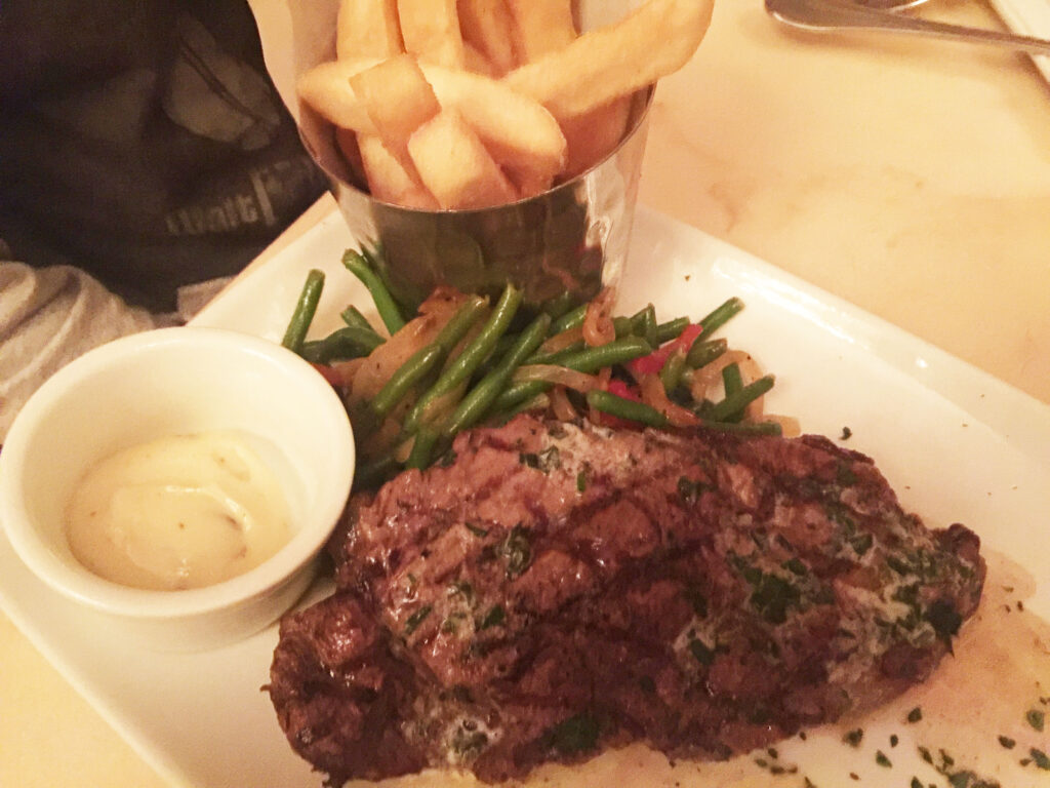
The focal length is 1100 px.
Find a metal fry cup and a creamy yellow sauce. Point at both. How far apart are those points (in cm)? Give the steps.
Metal fry cup: pixel (499, 234), depth: about 26.4 cm
Creamy yellow sauce: pixel (177, 513), depth: about 25.7 cm
Gap across the image: about 10.0 cm
Depth gap = 26.4 - 25.7 = 0.7 cm
Straight-line distance = sqrt(gap across the image^2 + depth gap^2) = sqrt(10.0^2 + 0.7^2) = 10.0 cm
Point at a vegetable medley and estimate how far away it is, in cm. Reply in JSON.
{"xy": [522, 367], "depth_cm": 28.4}
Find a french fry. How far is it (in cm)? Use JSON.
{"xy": [482, 111], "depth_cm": 25.1}
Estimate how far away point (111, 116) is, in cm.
35.4
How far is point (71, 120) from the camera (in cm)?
35.4
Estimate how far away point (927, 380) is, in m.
0.282
